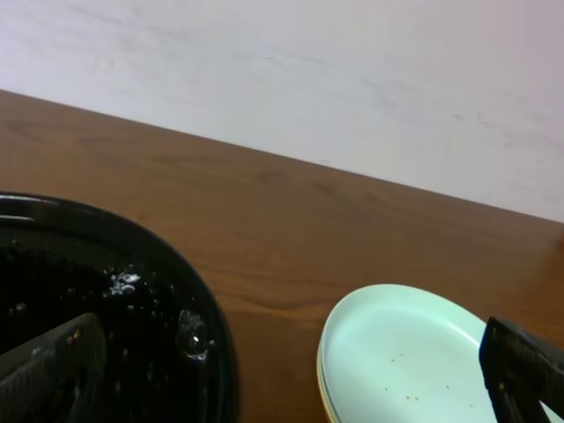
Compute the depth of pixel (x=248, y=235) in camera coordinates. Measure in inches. It's about 16.5 in away.
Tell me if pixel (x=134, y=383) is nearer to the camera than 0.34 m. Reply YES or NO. YES
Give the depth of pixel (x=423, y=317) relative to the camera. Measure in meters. Roughly 0.341 m.
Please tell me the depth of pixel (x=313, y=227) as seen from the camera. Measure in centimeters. I'd say 46.5 cm.
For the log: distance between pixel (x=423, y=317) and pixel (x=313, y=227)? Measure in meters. Around 0.171 m.
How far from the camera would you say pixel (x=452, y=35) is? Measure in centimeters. It's about 54.2 cm away.
